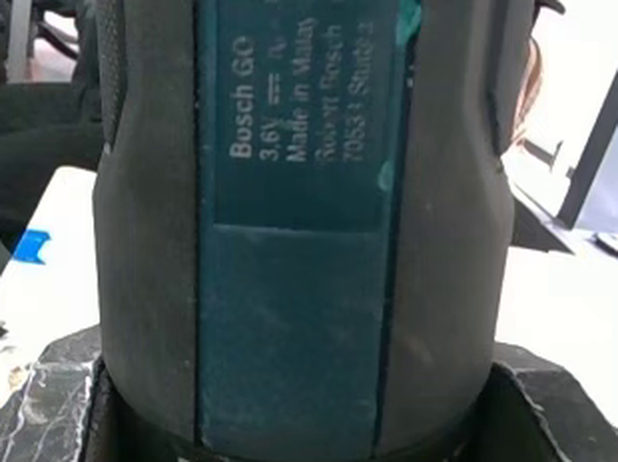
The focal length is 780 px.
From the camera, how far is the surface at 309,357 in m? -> 0.064
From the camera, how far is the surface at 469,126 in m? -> 0.062
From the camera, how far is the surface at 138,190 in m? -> 0.064
